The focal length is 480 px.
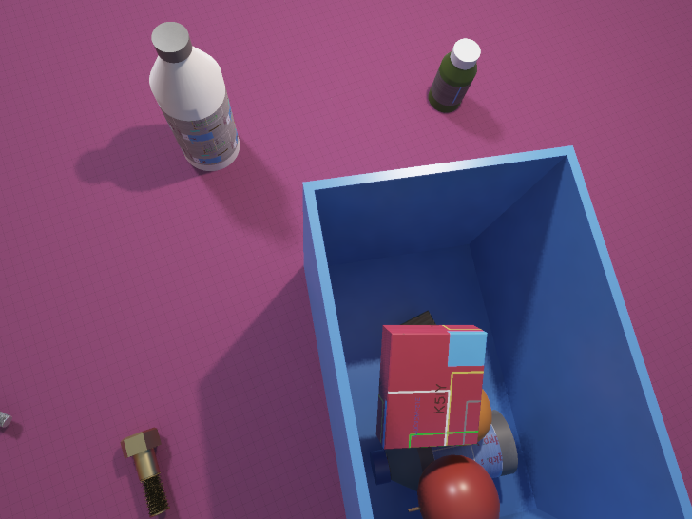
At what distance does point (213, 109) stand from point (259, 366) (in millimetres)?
263

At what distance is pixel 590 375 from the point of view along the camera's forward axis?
0.363 meters

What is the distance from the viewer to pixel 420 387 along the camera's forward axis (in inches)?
14.38

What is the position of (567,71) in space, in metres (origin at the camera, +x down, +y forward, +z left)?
(-0.248, 0.640, -0.294)

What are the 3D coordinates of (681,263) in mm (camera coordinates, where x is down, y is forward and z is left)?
(5, 578, -402)

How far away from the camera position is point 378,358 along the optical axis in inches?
20.29

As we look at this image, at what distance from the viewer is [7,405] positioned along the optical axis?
476mm

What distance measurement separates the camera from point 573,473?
408 millimetres

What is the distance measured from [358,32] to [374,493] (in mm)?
552

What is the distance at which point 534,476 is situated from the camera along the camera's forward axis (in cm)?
48.2

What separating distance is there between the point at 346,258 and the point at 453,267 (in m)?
0.128

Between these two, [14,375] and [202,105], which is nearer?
[202,105]

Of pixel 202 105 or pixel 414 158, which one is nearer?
pixel 202 105

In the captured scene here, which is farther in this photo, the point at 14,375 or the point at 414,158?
the point at 414,158

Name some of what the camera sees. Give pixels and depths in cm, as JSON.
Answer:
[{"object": "bottle", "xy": [193, 99], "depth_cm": 43.5}, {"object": "bolt", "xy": [147, 468], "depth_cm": 44.9}]

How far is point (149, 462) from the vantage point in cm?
45.1

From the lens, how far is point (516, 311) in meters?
0.467

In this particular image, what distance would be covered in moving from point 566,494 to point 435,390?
0.581ft
